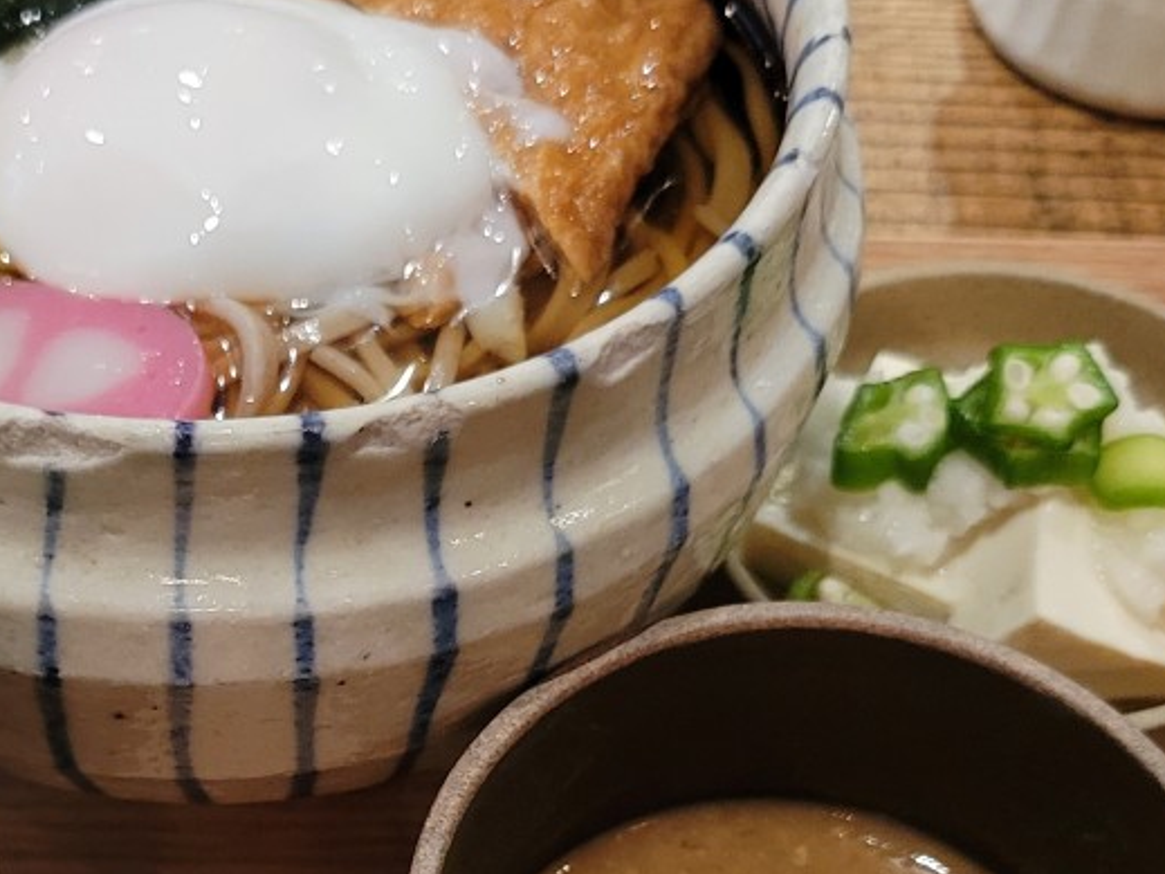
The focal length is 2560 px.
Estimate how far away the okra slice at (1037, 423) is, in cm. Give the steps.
Endpoints: (954, 402), (1121, 402)
True size ≈ 2.3 cm
Size in pixels = 1121 - 954 = 167 px
Distance = focal length * true size / size in pixels = 2560 * 2.3 / 167 = 35.3 cm
